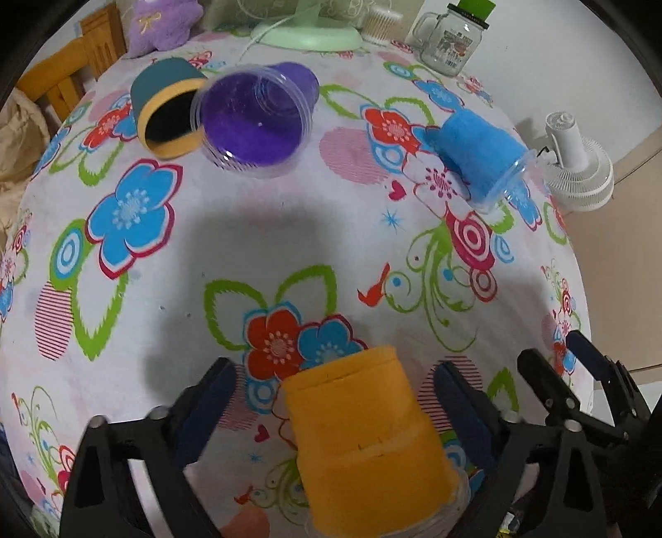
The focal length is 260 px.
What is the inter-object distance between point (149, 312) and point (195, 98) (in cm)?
12.8

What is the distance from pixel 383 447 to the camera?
0.075 metres

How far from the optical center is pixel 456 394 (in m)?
0.088

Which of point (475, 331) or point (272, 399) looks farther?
point (475, 331)

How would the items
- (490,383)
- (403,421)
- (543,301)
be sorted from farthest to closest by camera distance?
(543,301)
(490,383)
(403,421)

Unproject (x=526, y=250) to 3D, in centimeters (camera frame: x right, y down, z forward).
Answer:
(19.3, -3.8, 19.8)

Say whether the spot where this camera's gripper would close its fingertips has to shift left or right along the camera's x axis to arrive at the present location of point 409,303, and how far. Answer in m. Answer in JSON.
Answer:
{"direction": "right", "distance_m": 0.047}

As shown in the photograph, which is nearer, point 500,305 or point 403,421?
point 403,421

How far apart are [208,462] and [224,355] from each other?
0.214ft

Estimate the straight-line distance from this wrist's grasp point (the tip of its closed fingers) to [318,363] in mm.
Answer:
10

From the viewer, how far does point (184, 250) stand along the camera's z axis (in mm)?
133

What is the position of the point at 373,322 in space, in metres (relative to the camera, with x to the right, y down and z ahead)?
(0.023, 0.019, 0.146)

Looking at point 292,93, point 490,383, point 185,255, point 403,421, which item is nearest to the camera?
point 403,421

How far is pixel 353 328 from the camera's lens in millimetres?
143

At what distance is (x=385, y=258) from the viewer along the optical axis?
159mm

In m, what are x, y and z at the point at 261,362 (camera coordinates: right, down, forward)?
(-0.038, 0.039, 0.127)

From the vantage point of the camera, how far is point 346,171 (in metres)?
0.171

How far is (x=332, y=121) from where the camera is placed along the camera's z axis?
185mm

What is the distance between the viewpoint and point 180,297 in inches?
4.95

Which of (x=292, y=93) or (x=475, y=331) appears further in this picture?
(x=475, y=331)

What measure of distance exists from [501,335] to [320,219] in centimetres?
16.0

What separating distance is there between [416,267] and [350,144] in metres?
0.111

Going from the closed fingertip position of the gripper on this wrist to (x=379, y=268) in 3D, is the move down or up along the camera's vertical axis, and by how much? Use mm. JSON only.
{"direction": "up", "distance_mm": 48}

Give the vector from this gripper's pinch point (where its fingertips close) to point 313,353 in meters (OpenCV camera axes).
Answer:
(-0.011, 0.000, 0.004)

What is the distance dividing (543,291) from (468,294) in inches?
4.56

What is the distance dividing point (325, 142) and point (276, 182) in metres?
0.057

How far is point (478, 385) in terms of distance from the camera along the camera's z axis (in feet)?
0.493
